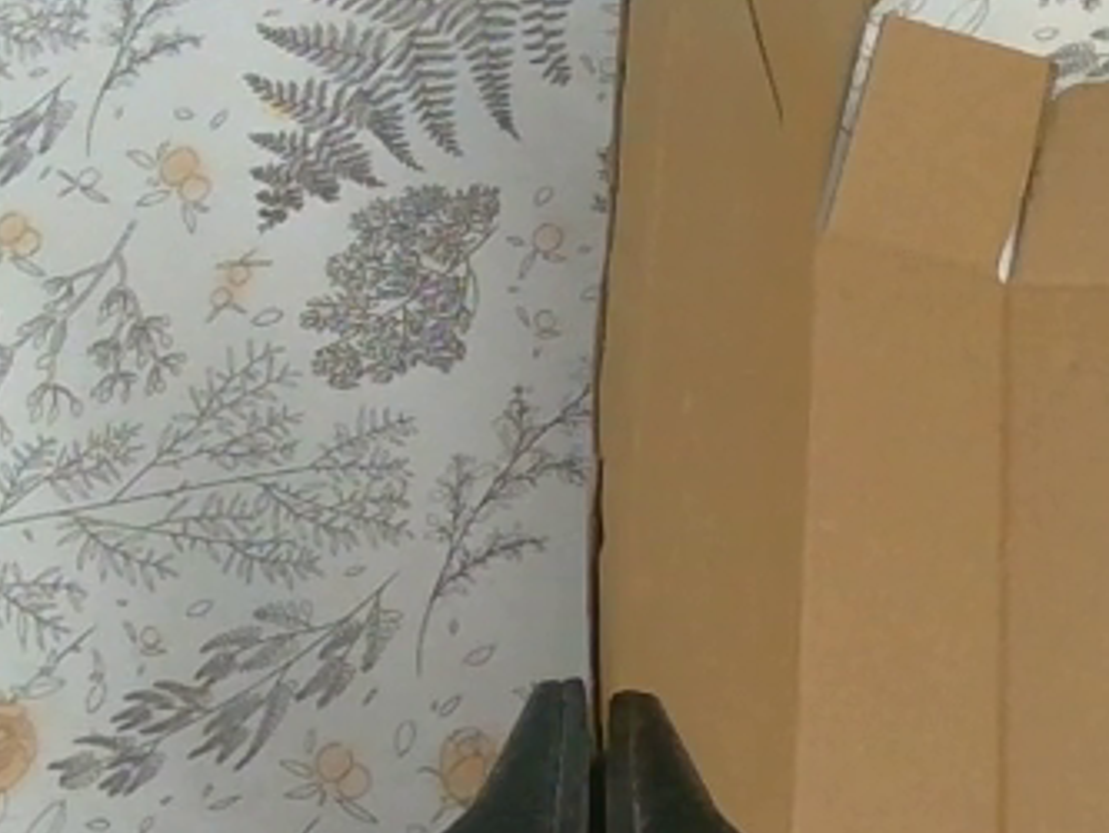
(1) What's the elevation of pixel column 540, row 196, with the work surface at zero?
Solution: 0 millimetres
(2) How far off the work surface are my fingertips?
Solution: 241 millimetres
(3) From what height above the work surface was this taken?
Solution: 389 millimetres
